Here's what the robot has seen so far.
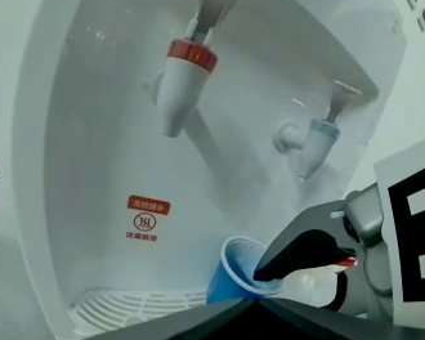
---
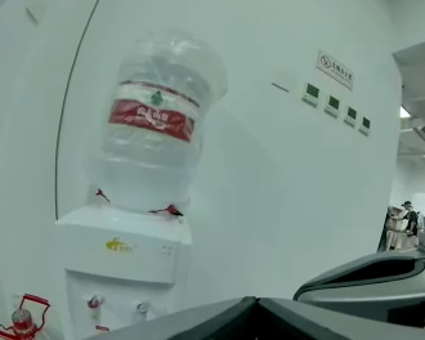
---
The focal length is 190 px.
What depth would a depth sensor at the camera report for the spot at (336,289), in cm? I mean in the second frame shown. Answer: 8.2
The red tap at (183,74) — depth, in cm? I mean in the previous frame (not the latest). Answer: 8.9
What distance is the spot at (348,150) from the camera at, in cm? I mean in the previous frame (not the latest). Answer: 18.2
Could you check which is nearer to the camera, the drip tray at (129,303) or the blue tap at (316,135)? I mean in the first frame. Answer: blue tap
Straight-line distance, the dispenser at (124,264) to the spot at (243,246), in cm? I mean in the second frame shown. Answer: 45.3
